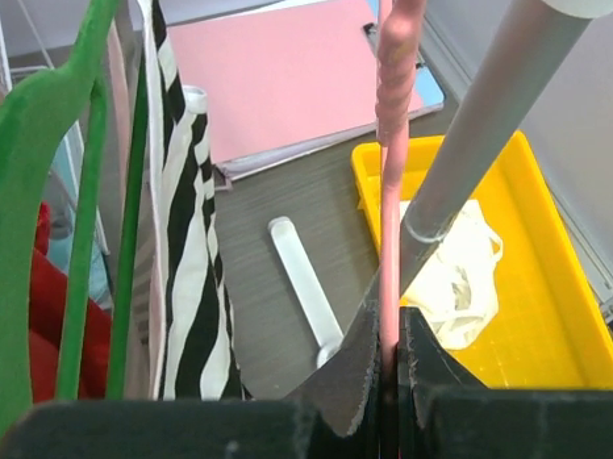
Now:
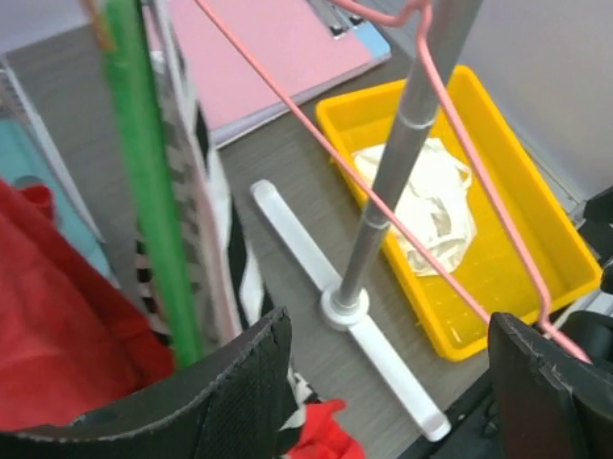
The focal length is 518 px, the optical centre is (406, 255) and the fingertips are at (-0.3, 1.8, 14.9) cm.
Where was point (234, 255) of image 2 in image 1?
[195, 338]
